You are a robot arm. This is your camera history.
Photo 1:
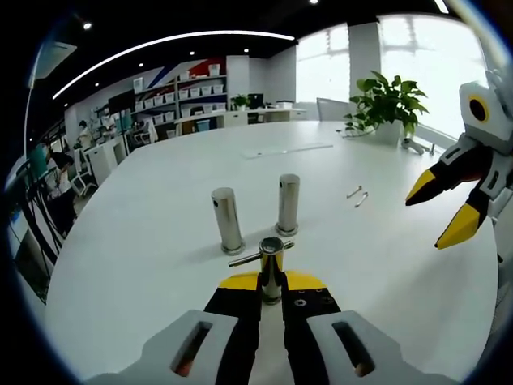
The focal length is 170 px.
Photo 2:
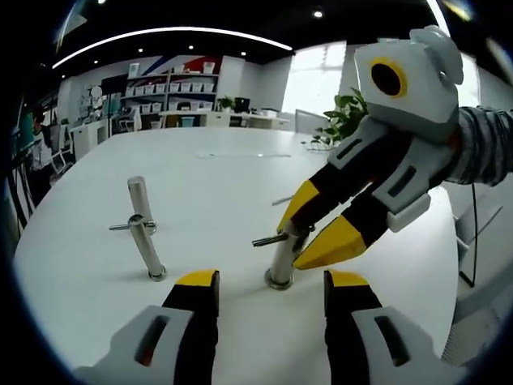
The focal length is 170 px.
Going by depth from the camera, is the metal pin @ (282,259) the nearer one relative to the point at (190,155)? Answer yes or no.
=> Yes.
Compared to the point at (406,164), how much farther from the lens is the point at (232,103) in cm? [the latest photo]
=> 290.6 cm.
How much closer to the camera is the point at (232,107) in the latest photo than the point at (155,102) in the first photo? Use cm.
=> 76.9 cm.
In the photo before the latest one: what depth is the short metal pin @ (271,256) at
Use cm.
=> 9.0 cm.
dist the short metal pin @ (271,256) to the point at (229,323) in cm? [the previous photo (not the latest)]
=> 4.6 cm.
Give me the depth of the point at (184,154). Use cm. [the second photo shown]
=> 43.2 cm.
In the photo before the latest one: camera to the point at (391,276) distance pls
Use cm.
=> 11.2 cm.
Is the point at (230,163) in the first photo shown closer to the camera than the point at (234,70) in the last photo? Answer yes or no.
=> Yes.
